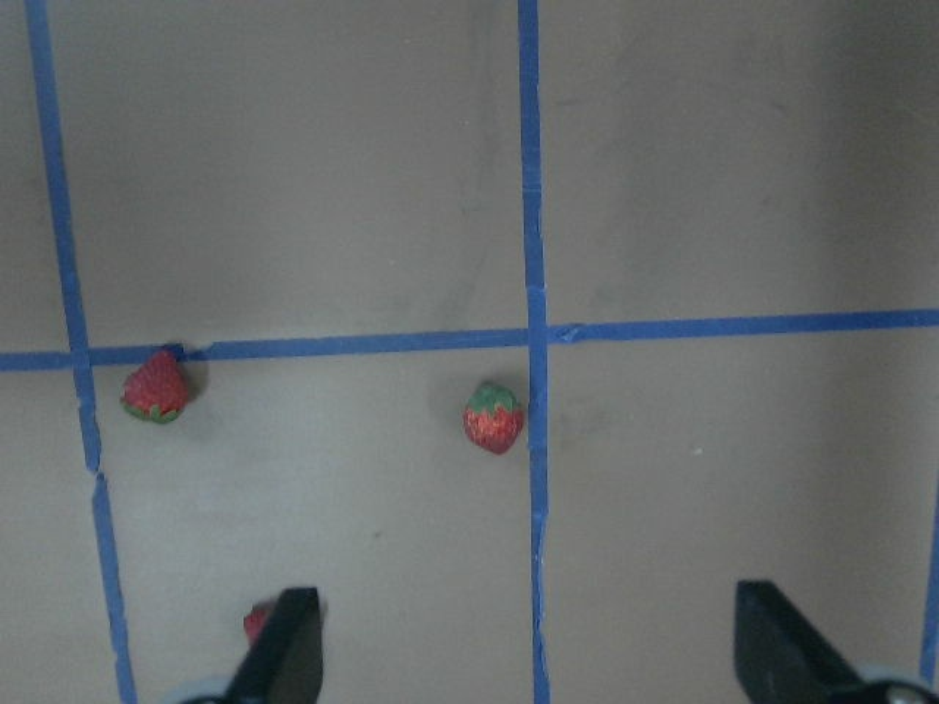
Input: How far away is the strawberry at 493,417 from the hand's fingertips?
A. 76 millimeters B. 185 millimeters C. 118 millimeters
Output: B.
